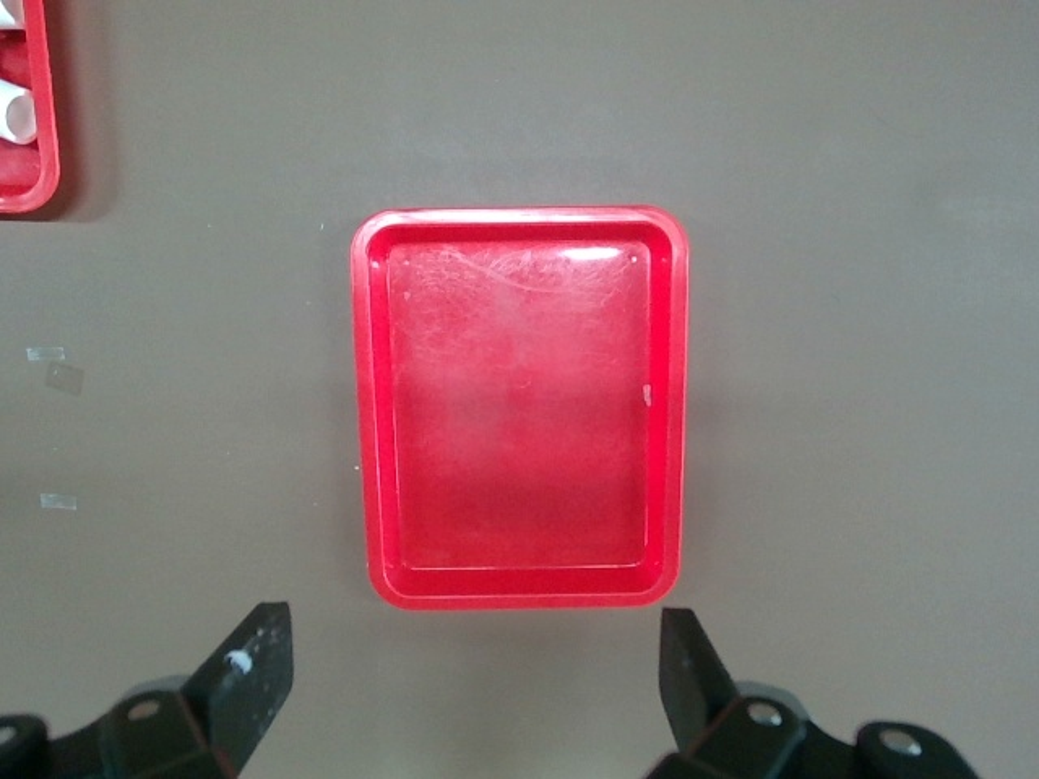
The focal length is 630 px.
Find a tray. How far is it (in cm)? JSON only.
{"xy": [521, 331], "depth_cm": 53.0}
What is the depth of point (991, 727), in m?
0.593
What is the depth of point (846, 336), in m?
0.533
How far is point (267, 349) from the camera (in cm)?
53.3
